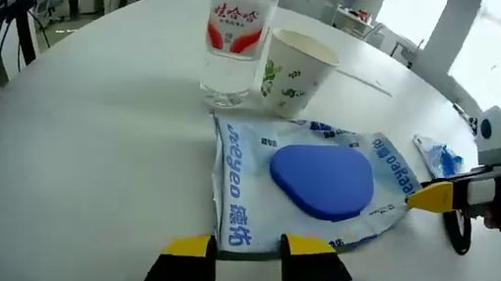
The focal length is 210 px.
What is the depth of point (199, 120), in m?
0.193
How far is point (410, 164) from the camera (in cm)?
24.0
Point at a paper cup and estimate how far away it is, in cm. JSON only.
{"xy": [296, 71], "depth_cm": 17.6}
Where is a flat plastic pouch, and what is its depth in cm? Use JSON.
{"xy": [306, 191], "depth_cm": 15.2}
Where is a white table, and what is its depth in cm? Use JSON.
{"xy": [75, 156], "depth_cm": 13.1}
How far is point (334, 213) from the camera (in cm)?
14.5
